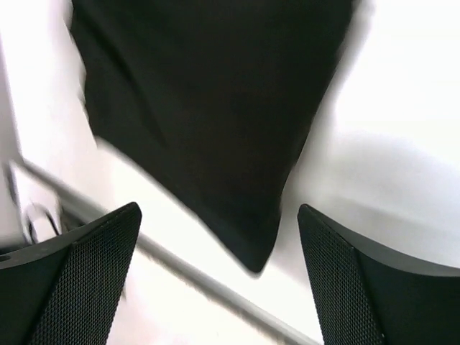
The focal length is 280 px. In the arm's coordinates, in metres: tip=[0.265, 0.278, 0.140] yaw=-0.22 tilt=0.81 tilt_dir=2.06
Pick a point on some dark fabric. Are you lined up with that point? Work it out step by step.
Dark fabric: at (205, 89)
Spot straight below the gripper: (304, 160)
Offset right in the picture ≈ -0.097 m
Offset up in the picture ≈ 0.059 m
Picture right, in the arm's axes = (cos(yaw), sin(yaw)) = (cos(-0.22), sin(-0.22)) = (0.976, -0.218)
Picture up, in the arm's axes = (-sin(yaw), cos(yaw)) = (0.218, 0.976)
Move = offset right × picture right + offset up × picture up = -0.097 × (0.976, -0.218) + 0.059 × (0.218, 0.976) = (-0.082, 0.079) m
Target = tip + move = (0.265, 0.278) + (-0.082, 0.079) = (0.183, 0.357) m
Distance to move = √((-0.082)² + 0.079²) = 0.114 m
Lined up (within 0.02 m)? 0.114 ≥ 0.02, so no
